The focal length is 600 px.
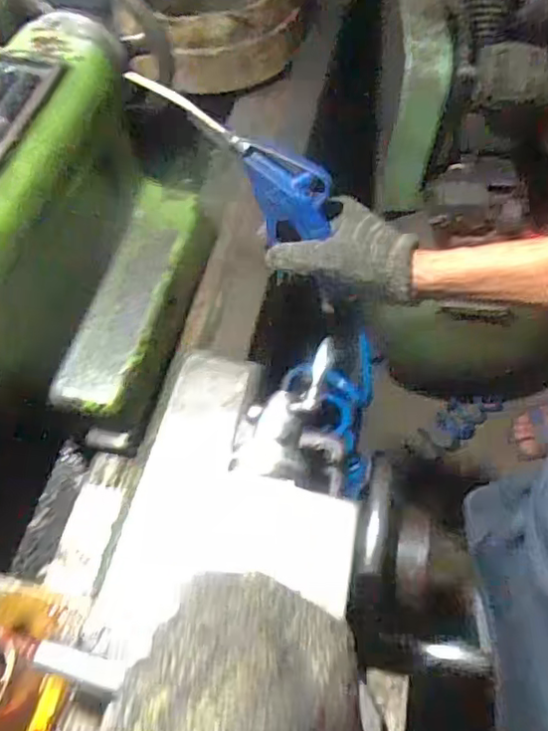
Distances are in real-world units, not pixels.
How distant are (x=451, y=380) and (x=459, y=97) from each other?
0.668 m

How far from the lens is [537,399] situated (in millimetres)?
1463

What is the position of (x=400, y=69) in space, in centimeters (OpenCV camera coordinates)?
(22.1, -51.8, 101.2)

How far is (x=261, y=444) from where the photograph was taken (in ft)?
1.555

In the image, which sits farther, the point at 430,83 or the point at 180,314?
the point at 430,83

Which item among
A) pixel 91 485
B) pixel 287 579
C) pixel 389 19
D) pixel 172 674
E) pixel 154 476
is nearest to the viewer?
pixel 172 674

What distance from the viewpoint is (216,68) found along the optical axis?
870 mm

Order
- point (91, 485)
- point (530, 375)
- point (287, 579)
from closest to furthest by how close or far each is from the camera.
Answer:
point (287, 579)
point (91, 485)
point (530, 375)

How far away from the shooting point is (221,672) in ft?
0.698

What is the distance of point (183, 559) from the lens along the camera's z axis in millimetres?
572

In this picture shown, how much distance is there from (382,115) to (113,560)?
2.853 feet

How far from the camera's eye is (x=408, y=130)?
1079 millimetres

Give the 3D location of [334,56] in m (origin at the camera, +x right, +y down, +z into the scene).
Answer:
(0.104, -0.528, 0.987)

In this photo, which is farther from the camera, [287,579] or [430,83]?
[430,83]

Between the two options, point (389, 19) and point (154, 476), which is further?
point (389, 19)

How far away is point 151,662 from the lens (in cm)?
22.7

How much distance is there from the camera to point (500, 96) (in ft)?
3.248

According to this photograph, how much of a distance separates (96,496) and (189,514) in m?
0.121

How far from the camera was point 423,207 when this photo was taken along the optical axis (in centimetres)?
122.9

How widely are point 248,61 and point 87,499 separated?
66.8 cm

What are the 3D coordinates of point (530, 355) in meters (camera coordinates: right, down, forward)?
(0.596, -0.026, 1.408)

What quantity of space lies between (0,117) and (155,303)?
0.242 metres

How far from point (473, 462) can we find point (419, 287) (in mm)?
1013
